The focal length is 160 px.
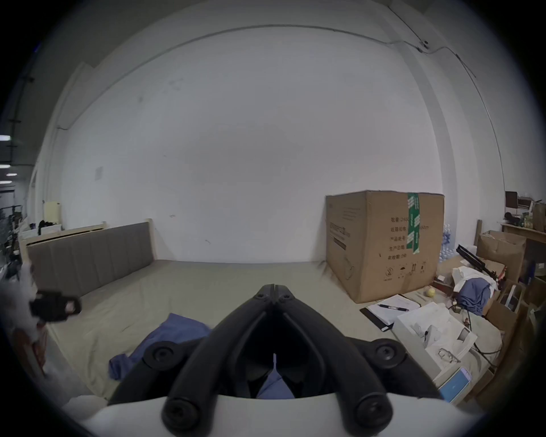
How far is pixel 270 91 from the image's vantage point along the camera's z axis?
1099 mm

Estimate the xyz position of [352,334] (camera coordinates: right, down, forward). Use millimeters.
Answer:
(270, 393, 413)

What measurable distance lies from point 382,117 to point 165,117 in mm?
2051

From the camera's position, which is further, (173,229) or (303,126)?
(173,229)

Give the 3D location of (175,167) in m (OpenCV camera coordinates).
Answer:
(-0.840, -0.444, 1.185)

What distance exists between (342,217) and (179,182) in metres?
1.258

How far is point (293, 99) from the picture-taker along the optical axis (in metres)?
1.097

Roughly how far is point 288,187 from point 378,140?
0.912 meters

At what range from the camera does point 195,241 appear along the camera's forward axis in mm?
1228

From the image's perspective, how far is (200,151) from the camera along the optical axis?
1.168 meters

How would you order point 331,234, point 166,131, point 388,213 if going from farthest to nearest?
point 166,131 → point 331,234 → point 388,213

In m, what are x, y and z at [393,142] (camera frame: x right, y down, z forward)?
(1.085, -0.689, 1.082)

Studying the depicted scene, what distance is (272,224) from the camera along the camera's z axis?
3.914ft

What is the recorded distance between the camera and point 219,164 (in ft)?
3.840

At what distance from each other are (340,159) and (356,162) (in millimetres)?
139

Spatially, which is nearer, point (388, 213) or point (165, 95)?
point (388, 213)

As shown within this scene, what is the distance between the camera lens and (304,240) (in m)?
1.194

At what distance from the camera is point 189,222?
1.218 m

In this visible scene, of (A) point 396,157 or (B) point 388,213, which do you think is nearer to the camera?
(B) point 388,213

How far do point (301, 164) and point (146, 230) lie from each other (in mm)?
1422

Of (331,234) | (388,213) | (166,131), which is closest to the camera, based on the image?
(388,213)

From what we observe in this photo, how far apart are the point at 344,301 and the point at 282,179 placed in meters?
0.890

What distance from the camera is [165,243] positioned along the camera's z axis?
1241 mm
